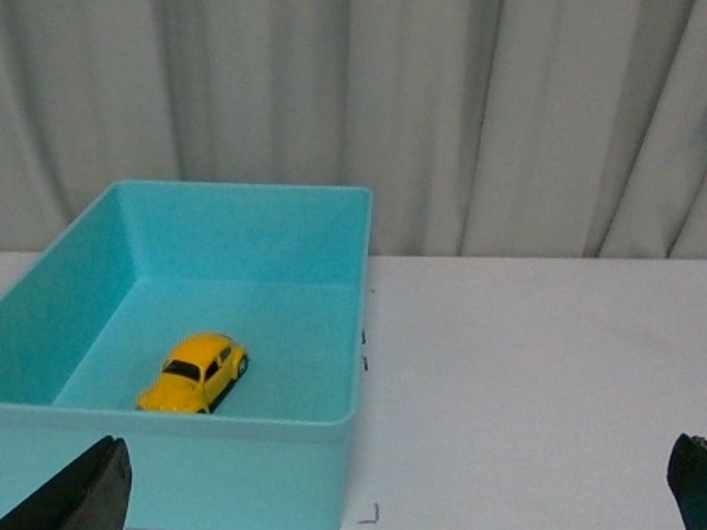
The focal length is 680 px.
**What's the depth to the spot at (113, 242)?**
58.9 cm

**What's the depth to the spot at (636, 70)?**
60.3 cm

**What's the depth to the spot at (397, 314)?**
62.9 cm

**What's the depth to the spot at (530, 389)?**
53.0 cm

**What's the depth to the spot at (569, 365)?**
56.2 cm

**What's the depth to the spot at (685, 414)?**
51.0 cm

